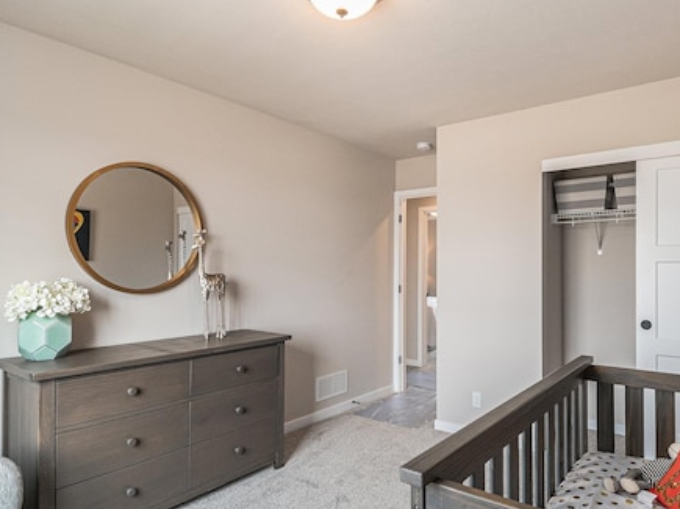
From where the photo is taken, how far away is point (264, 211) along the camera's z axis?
3496 mm

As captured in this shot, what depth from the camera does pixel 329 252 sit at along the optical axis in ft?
13.1

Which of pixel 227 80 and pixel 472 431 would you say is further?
pixel 227 80

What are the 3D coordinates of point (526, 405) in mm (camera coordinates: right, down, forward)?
(619, 501, 1437)

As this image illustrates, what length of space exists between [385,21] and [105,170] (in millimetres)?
1713

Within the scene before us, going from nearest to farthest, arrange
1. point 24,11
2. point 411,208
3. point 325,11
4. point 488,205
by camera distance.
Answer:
1. point 325,11
2. point 24,11
3. point 488,205
4. point 411,208

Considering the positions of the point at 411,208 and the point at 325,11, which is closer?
the point at 325,11

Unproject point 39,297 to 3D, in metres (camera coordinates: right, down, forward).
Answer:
(-1.36, 0.20, 2.24)

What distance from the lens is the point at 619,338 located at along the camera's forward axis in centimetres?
337

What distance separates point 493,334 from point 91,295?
259cm

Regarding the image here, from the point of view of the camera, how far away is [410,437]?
11.0 feet

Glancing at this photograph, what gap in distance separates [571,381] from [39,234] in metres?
2.62

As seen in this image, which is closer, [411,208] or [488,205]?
[488,205]

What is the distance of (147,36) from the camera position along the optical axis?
2408 millimetres

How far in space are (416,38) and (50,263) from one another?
2.16 meters

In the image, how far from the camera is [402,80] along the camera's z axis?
109 inches

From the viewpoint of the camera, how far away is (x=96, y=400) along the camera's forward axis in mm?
2145

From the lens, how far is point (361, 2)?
1839mm

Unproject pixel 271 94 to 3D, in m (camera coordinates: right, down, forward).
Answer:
(-0.44, -1.05, 3.11)

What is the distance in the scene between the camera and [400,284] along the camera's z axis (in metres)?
4.61

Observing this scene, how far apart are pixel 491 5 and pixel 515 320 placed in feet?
6.79

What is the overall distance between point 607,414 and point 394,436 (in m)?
1.75

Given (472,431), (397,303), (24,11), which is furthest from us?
(397,303)
